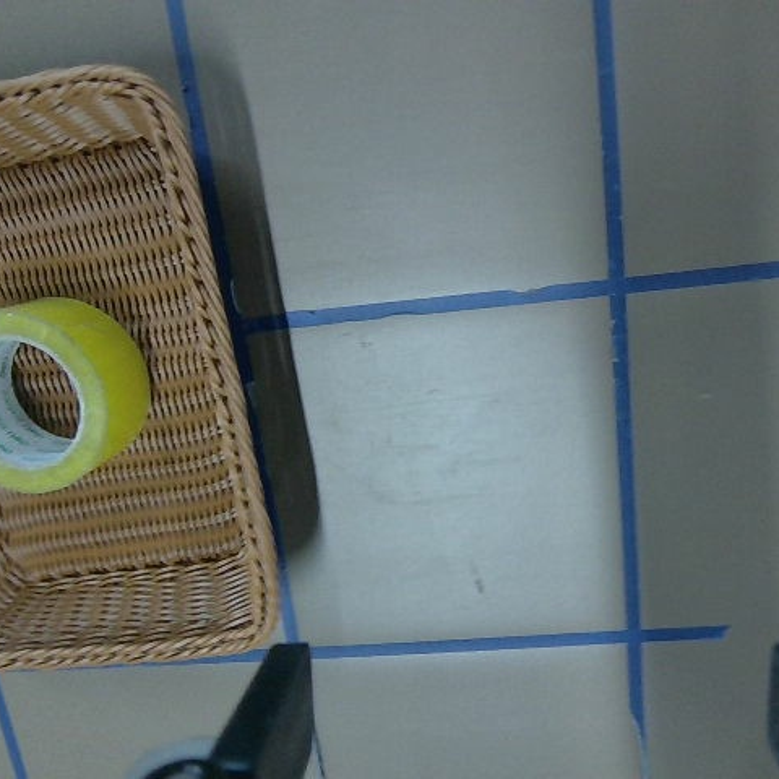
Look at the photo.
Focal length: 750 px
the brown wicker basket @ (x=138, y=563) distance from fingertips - 434 mm.
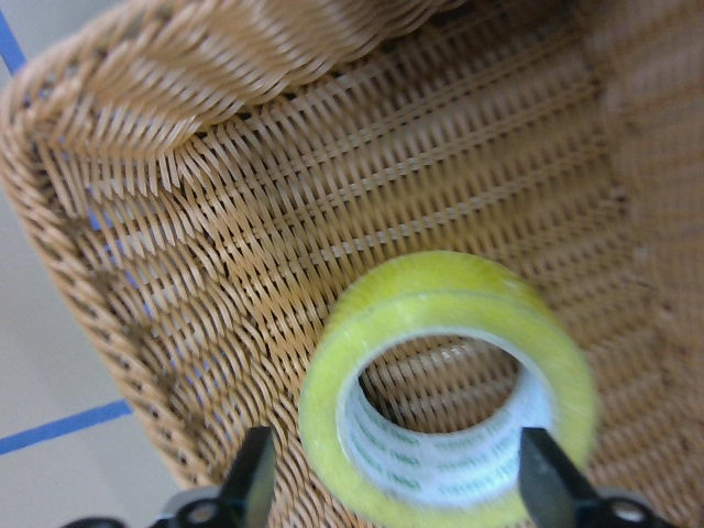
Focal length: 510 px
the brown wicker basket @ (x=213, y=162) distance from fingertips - 143 mm.
